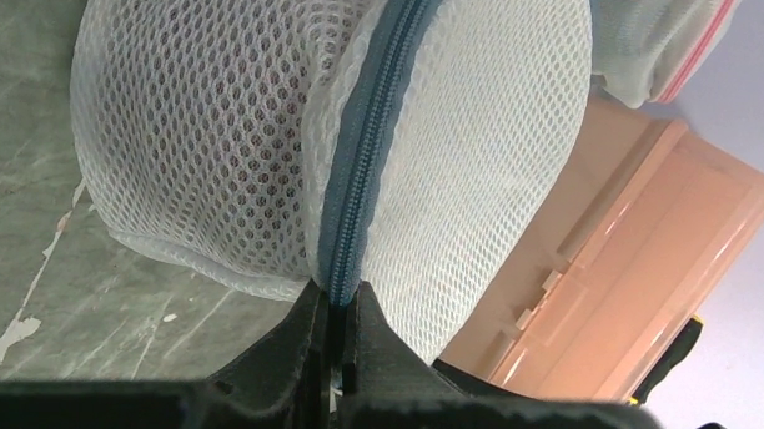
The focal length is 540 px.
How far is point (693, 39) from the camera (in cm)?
33.5
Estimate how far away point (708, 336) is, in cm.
65.6
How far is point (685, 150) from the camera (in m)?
0.495
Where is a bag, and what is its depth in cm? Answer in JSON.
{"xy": [333, 71], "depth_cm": 12.9}
